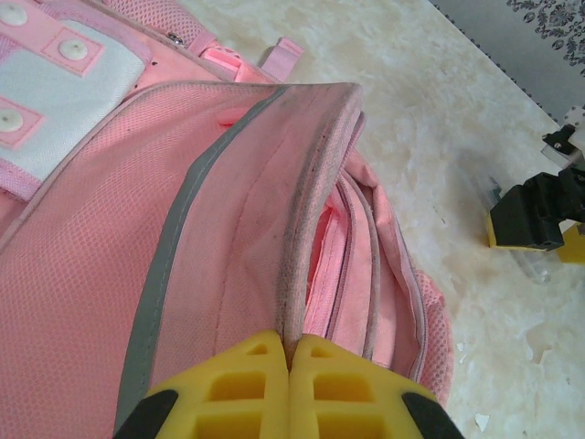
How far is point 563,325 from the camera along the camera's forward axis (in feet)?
1.20

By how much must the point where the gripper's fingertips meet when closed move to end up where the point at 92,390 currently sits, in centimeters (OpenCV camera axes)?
(-8.3, 3.7, 5.7)

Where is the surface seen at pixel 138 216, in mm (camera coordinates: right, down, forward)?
(-74, -3, 180)

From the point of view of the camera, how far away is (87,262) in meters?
0.17

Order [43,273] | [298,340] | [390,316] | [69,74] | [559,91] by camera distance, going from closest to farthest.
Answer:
[298,340]
[43,273]
[69,74]
[390,316]
[559,91]

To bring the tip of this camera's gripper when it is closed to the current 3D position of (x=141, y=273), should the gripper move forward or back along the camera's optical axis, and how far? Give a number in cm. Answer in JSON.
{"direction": "forward", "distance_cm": 7.7}

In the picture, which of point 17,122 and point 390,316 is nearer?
point 17,122

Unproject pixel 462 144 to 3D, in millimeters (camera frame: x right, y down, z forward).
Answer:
(209, -93, 424)

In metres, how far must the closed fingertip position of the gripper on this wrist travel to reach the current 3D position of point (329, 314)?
0.12

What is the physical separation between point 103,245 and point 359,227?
150 millimetres

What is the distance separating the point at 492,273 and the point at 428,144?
15.2 centimetres

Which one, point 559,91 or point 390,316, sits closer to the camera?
point 390,316

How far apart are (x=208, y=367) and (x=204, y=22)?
0.36 meters

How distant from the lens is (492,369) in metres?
0.31

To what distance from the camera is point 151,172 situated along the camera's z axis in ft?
0.63

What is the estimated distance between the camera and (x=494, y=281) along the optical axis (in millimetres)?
354

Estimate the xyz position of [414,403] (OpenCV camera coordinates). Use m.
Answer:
(0.022, 0.031, 0.060)

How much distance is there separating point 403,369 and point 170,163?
0.18m

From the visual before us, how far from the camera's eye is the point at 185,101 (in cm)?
22.6

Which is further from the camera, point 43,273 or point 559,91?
point 559,91

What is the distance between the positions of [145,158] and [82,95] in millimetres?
47

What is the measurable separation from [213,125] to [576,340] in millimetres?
411

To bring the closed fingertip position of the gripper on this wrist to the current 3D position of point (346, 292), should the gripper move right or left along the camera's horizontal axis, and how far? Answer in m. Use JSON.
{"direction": "right", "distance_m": 0.036}

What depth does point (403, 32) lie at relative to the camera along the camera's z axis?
1.555 ft

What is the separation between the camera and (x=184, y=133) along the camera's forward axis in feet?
0.69

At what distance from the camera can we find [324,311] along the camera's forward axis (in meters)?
0.20

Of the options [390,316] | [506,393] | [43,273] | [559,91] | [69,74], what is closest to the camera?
[43,273]
